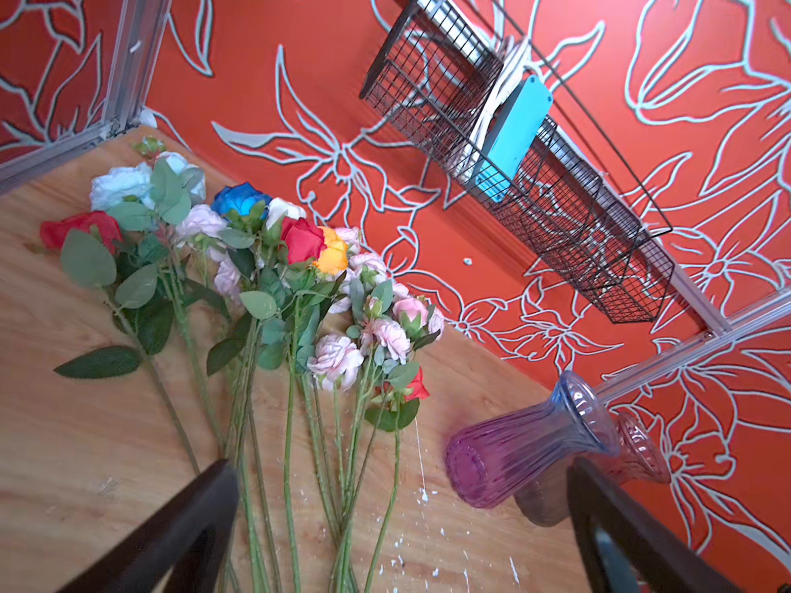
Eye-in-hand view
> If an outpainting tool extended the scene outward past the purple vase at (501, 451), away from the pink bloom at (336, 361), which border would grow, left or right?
Right.
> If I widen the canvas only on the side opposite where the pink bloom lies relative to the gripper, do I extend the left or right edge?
Right.
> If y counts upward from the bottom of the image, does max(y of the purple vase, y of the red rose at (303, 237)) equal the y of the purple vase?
No.
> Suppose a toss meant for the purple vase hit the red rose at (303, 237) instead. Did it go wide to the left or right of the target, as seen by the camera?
Left.
